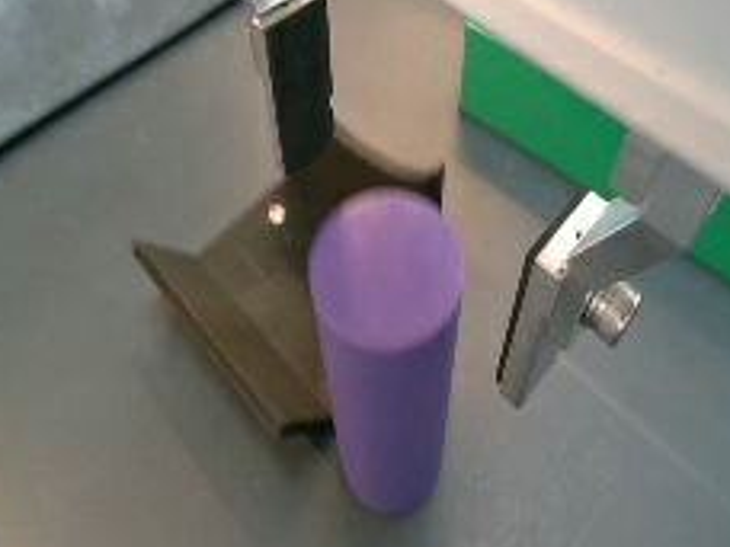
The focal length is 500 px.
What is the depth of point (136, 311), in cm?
28.4
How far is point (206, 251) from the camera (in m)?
0.293
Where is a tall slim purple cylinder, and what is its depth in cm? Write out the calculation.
Pixel: (385, 270)
Edges: (321, 351), (453, 351)
Span in the image = 453 - 321 = 132 px
Real span ≈ 4.3 cm
Distance = focal length · real span / span in the image = 500 · 4.3 / 132 = 16.3 cm
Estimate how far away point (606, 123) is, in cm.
27.9
